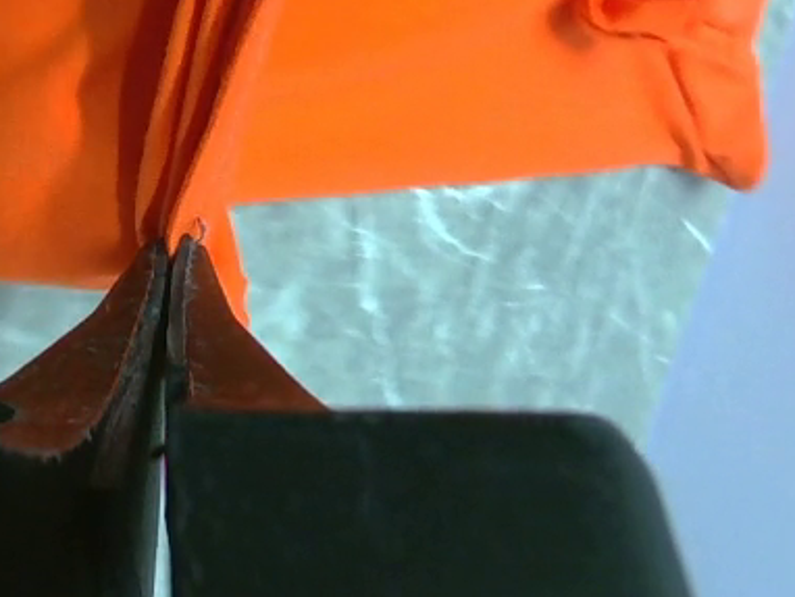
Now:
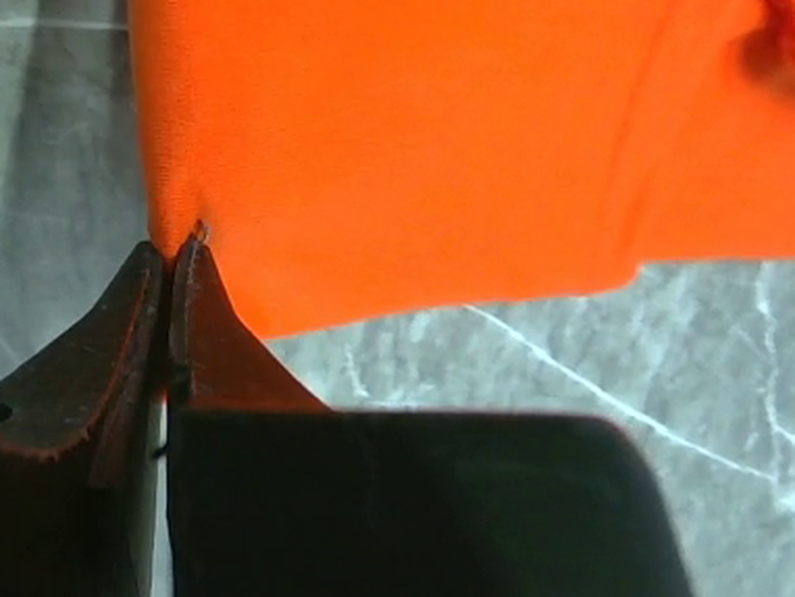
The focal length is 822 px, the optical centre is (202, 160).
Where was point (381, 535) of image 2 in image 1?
on the gripper
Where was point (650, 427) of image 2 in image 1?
hidden
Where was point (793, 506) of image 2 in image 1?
hidden
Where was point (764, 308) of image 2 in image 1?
[371, 306]
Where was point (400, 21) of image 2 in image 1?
out of view
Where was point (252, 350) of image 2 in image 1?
on the gripper
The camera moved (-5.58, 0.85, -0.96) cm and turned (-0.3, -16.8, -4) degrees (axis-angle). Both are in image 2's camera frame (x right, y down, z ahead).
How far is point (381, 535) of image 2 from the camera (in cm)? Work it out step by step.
In image 1: it moves with the camera, so can't triangulate
Depth ~ 3.1 cm
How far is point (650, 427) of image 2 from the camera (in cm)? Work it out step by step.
In image 1: hidden, so can't triangulate
Depth ~ 29.9 cm
